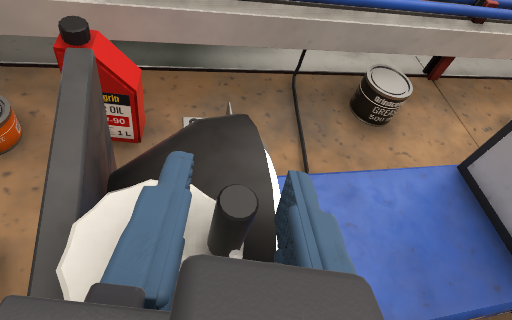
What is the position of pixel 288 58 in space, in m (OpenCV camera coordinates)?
(0.079, -0.248, 0.846)

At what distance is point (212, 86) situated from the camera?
73.4 cm

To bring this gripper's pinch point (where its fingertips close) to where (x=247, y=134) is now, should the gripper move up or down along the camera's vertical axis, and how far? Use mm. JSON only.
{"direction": "up", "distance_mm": 32}

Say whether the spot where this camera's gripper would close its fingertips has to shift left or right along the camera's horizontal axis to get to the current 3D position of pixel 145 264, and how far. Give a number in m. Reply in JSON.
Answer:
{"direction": "left", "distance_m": 0.019}

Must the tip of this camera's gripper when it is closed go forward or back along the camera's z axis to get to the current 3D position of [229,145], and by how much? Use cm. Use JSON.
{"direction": "forward", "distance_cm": 10.2}

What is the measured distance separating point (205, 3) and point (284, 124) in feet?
0.886

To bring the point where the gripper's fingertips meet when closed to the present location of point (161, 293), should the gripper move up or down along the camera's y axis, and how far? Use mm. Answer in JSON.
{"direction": "down", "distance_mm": 20}

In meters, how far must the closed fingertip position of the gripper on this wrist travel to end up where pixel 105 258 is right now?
0.063

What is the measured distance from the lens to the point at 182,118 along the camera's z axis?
661mm

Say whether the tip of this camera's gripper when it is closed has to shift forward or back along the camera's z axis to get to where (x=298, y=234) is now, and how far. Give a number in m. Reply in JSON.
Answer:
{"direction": "back", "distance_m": 0.042}

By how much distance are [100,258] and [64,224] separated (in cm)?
5.5

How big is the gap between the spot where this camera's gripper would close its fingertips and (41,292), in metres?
0.106

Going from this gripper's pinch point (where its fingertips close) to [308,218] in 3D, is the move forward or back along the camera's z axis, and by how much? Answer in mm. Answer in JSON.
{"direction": "back", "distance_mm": 34}

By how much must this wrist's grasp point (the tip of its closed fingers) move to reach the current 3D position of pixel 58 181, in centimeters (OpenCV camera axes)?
(-10.4, 0.0, 4.1)

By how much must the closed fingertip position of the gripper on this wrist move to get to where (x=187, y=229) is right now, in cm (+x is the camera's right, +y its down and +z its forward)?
(-2.3, 2.0, 0.4)

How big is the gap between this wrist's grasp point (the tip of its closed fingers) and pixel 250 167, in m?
0.092

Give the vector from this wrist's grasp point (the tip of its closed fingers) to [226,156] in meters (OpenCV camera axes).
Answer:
(-0.012, -0.015, 0.094)

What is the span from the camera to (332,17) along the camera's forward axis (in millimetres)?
668

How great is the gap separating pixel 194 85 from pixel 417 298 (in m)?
0.549

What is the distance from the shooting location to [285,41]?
68.0 cm
